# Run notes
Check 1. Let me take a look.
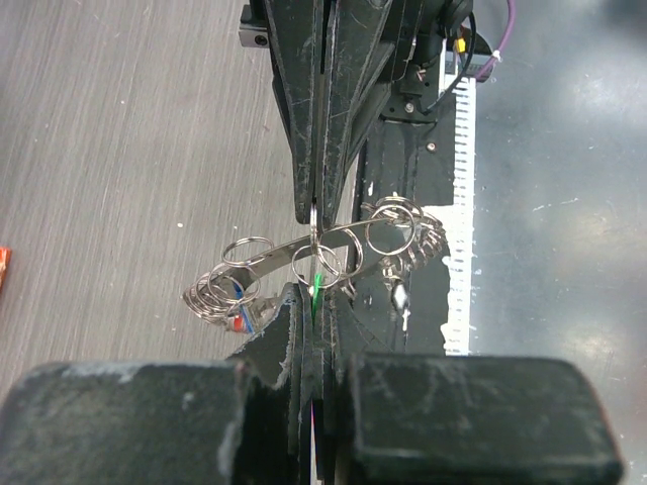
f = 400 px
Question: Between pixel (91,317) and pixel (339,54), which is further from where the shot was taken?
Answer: pixel (91,317)

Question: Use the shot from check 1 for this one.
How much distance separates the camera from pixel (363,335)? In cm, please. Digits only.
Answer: 9.4

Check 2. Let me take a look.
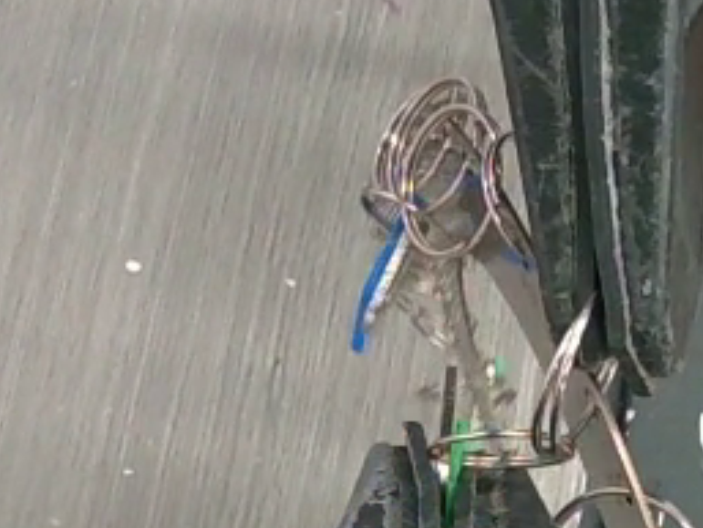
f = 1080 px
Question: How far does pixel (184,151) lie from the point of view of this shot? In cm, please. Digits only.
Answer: 44.7

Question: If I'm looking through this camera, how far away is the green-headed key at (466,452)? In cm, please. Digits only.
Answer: 13.3

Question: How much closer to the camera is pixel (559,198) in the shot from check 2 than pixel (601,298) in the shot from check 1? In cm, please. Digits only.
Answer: 32.3

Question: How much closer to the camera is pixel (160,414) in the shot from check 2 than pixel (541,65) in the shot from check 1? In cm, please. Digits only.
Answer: 7.8

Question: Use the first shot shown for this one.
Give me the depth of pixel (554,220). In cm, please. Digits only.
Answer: 45.5

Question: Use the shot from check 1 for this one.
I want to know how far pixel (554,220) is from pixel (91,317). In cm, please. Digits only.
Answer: 52.6

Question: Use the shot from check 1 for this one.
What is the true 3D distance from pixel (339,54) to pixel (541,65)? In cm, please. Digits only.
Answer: 48.9

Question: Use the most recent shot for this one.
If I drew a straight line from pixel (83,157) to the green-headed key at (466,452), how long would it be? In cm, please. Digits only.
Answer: 34.4

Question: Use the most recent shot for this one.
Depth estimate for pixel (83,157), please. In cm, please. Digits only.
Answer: 44.9

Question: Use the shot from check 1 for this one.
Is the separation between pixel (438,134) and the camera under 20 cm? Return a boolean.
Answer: False

